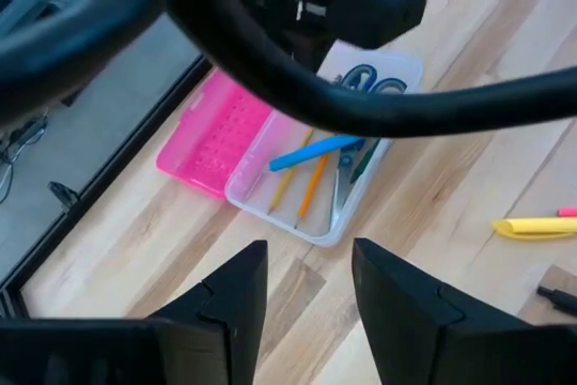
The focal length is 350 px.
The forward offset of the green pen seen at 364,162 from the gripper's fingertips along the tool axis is 0.25 m.
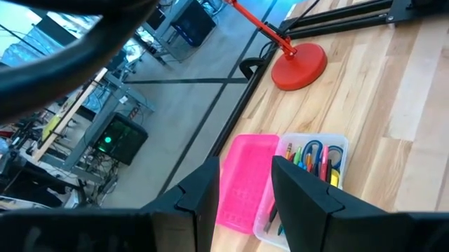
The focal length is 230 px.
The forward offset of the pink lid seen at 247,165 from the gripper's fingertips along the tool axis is 0.38 m.
